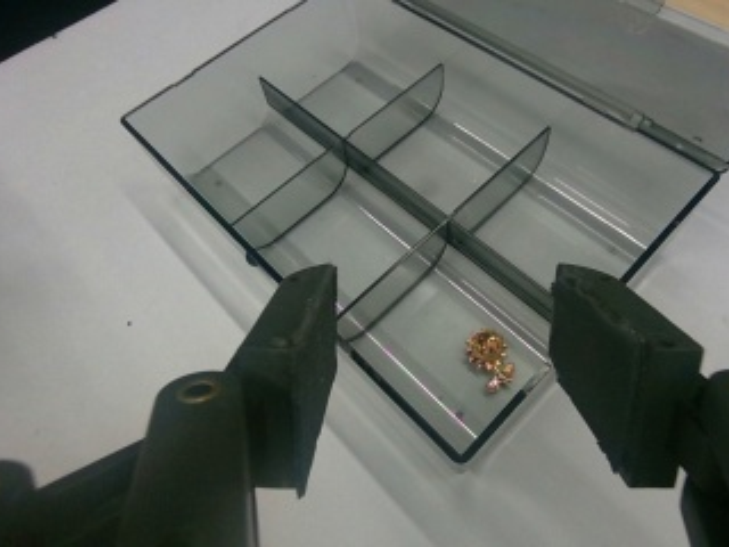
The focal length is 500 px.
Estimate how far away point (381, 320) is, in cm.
18.8
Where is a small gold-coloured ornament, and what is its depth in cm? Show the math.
Pixel: (488, 349)
Edges: (475, 333), (505, 384)
Span in pixels = sqrt((505 - 475)^2 + (384 - 333)^2) = 59 px
Physical span ≈ 2.1 cm
Distance = focal length * physical span / span in pixels = 500 * 2.1 / 59 = 17.8 cm
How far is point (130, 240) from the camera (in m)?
0.222
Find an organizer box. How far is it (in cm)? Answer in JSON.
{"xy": [201, 137], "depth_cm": 22.9}
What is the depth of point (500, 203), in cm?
20.5
